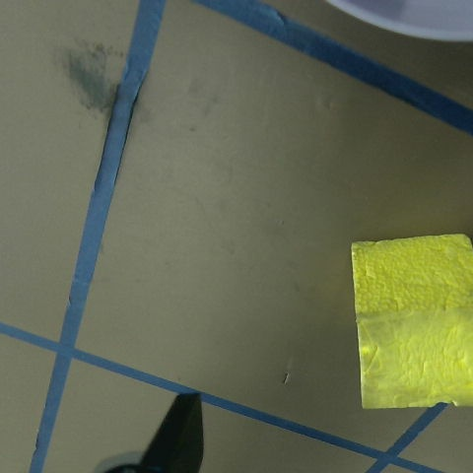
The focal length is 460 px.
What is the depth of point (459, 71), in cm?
18.5
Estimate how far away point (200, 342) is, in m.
0.277
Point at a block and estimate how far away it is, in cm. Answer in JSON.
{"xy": [422, 320], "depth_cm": 18.1}
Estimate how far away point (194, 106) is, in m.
0.199
